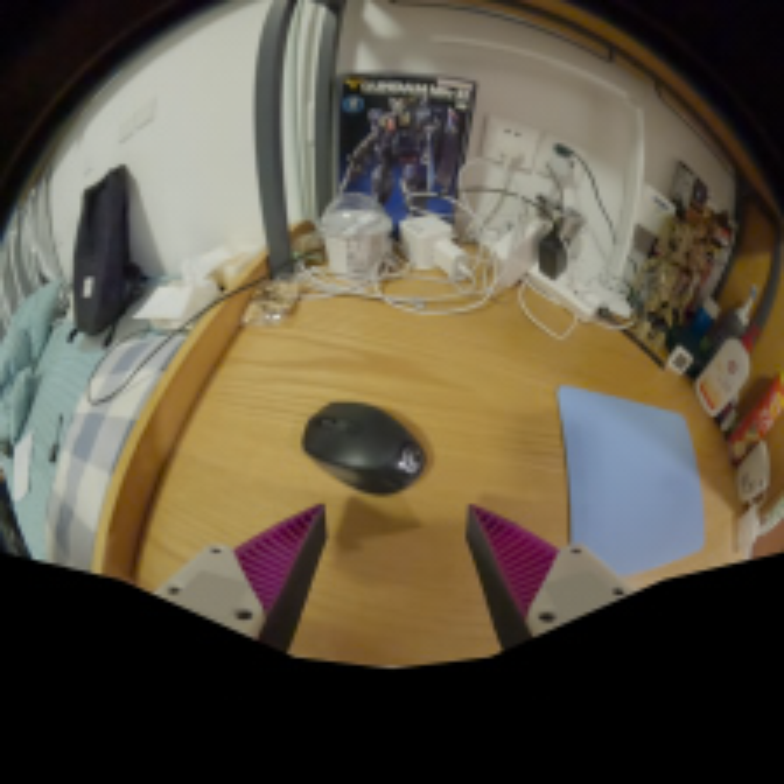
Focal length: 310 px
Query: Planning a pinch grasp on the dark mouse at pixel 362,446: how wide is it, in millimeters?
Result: approx. 58 millimeters
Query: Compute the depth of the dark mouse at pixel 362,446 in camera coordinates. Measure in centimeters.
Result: approx. 22.0 centimeters
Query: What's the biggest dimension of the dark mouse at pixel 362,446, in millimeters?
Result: approx. 88 millimeters
